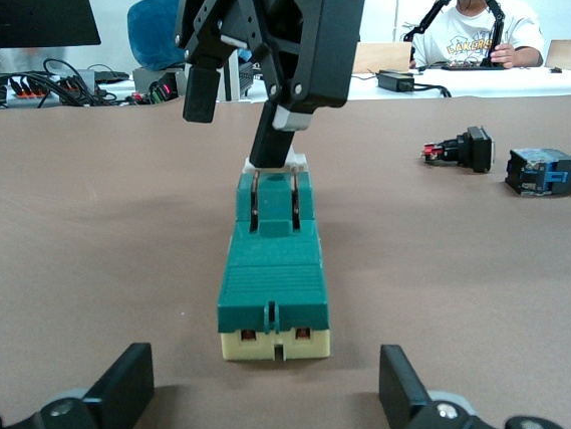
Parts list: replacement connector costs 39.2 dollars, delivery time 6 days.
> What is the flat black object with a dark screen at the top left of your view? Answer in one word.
Monitor
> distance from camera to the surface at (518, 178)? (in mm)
318
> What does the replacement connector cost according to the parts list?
The replacement connector costs 39.2 dollars.
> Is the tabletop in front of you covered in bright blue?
No, it's brown.
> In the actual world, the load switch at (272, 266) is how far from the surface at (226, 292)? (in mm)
25
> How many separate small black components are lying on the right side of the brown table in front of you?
There are two small components there.
